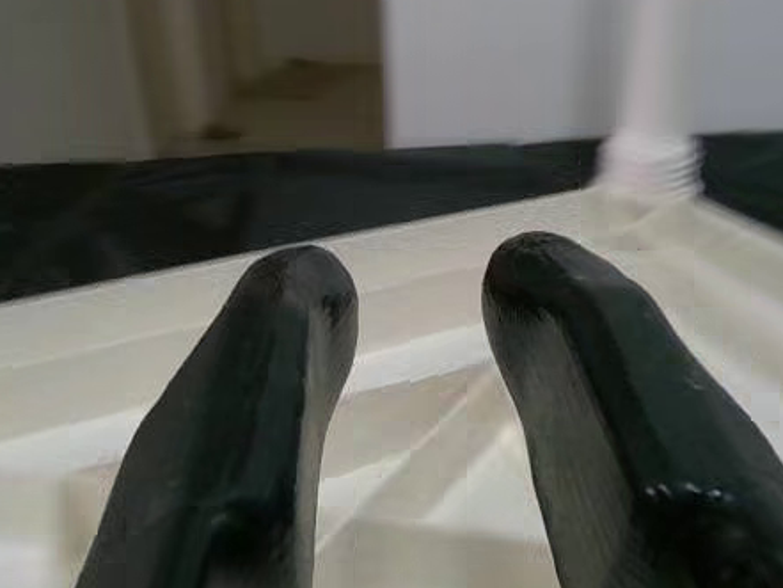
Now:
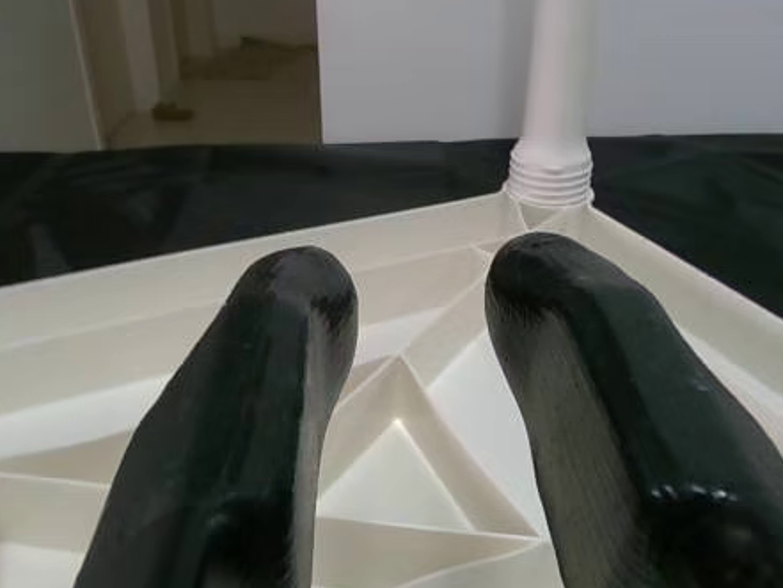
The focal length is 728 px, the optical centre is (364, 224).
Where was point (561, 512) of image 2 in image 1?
on the gripper
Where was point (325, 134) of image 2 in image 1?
[395, 138]
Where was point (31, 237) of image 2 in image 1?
[103, 243]
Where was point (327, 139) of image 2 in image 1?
[396, 143]
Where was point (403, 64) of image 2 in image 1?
[474, 65]
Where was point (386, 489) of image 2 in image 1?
[503, 499]
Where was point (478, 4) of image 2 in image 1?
[552, 0]
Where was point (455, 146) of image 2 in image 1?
[529, 147]
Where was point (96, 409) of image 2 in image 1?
hidden
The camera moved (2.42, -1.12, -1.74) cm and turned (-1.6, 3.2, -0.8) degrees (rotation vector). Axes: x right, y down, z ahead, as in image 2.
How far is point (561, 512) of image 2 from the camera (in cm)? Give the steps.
In image 1: it moves with the camera, so can't triangulate
Depth by eye ≈ 7.6 cm
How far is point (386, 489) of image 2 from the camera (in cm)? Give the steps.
In image 1: (503, 499)
Lens distortion: small
Without the rotation = (503, 499) rotated by (1.6, -3.2, 0.8) degrees = (456, 475)
Disparity in x = 456 - 386 = 70 px
Pixels from centre = 456 - 364 = 92 px
Depth = (focal length · move right - pixels from centre · move ahead) / disparity = (728 · 2.42 - 92 · (-1.74)) / 70 = (1761.76 - (-160.08)) / 70 = 1921.84 / 70 = 27.5 cm
